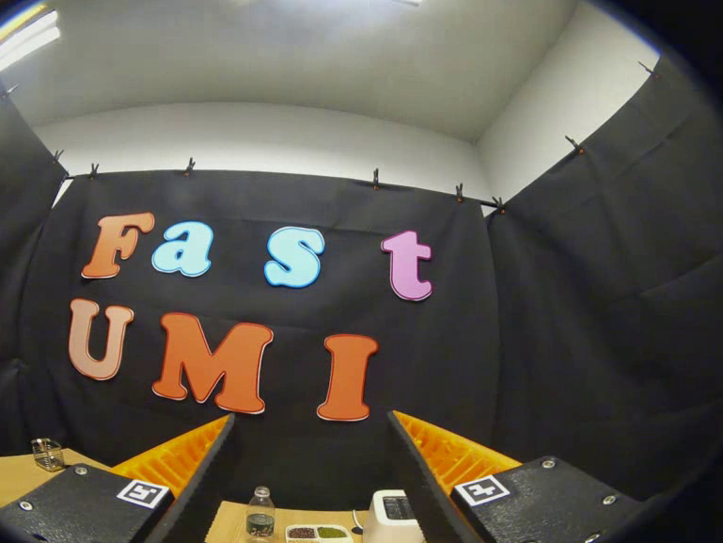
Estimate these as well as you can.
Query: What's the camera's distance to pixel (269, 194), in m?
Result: around 0.85 m
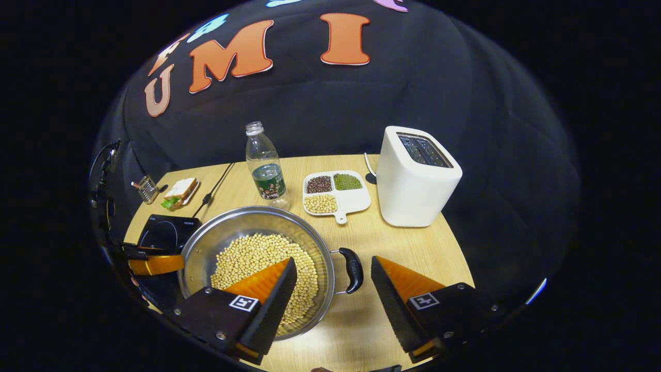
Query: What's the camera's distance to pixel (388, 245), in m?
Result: around 0.28 m
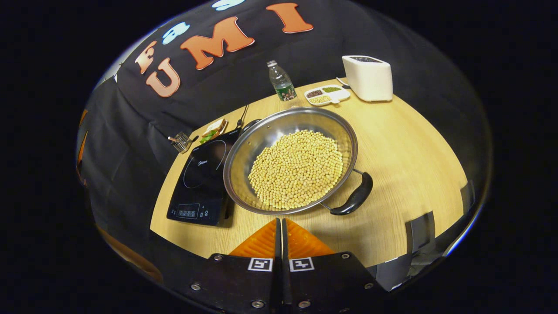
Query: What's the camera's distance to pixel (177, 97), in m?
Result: around 0.61 m
